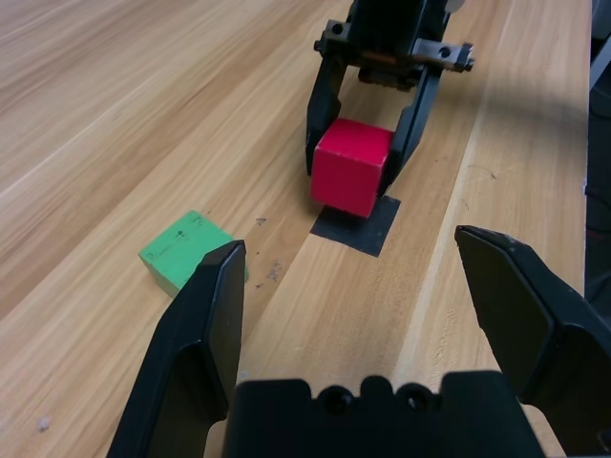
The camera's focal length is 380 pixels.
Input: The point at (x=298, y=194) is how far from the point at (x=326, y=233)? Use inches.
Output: That's roughly 1.7 in.
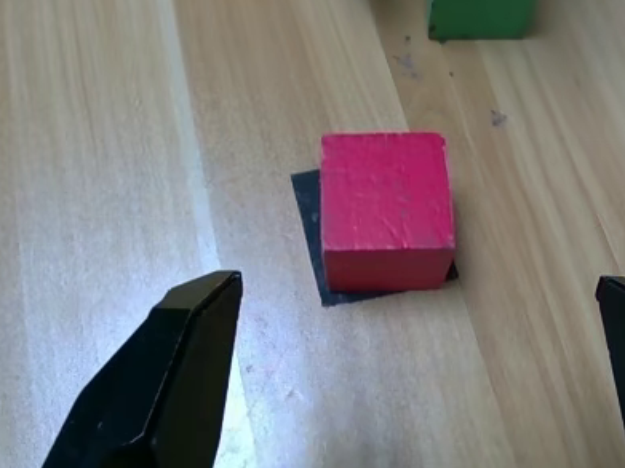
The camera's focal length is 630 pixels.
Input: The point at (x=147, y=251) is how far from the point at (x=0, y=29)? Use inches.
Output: That's roughly 5.1 in.
